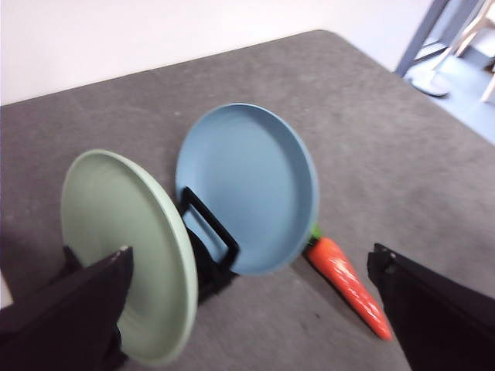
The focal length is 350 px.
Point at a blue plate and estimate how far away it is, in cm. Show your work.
Pixel: (244, 161)
Opposite edges: (202, 118), (301, 251)
Size in the image = √((301 − 202)² + (251 − 118)²) = 166 px
Physical size ≈ 19.8 cm
Distance = focal length × physical size / size in the image = 350 × 19.8 / 166 = 41.7 cm
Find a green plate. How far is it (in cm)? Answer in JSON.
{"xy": [116, 208], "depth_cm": 32.7}
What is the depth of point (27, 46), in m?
0.51
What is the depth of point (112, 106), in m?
0.60
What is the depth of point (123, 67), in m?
0.65
